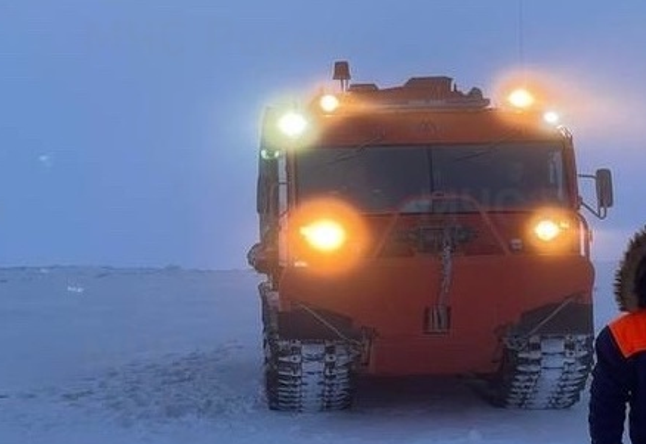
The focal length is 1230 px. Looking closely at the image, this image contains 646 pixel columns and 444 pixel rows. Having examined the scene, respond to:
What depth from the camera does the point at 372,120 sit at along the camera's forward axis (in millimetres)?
9861

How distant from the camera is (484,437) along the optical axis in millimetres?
8870

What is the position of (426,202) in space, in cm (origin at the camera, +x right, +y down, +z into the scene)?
(80, -15, 962)

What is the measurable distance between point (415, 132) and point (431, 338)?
168 centimetres

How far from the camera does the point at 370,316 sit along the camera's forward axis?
9.19 meters

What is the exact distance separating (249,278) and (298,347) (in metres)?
19.3

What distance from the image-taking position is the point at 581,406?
1053 centimetres

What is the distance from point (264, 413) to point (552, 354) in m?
2.32

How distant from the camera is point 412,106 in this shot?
33.7 ft

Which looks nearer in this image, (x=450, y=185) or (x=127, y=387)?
(x=450, y=185)

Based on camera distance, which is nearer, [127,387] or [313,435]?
[313,435]

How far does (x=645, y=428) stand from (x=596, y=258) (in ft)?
93.0

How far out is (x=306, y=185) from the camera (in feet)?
32.0

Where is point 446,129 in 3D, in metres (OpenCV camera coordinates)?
(0.97, -0.74, 9.89)

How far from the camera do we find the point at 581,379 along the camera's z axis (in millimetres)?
9801

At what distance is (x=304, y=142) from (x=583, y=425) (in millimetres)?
3027

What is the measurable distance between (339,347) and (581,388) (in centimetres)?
211

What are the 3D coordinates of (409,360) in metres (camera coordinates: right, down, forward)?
(0.65, 1.05, 9.39)

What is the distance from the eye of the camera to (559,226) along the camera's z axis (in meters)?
9.70

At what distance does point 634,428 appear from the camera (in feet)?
13.2
